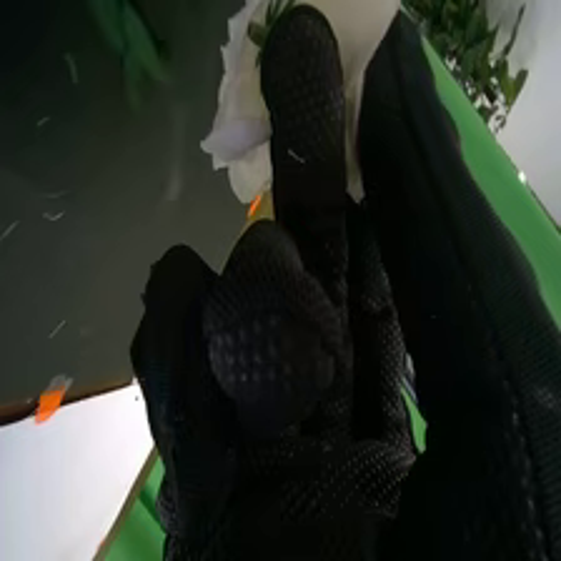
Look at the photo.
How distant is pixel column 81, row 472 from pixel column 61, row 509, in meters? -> About 0.022 meters apart.
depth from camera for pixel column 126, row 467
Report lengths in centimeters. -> The depth is 29.1 centimeters.
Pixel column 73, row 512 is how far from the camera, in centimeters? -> It's about 22.9 centimeters away.
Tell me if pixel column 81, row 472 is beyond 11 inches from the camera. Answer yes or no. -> No.
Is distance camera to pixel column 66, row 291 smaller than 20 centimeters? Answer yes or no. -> Yes.
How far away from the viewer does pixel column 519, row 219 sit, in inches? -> It's about 44.9 inches away.
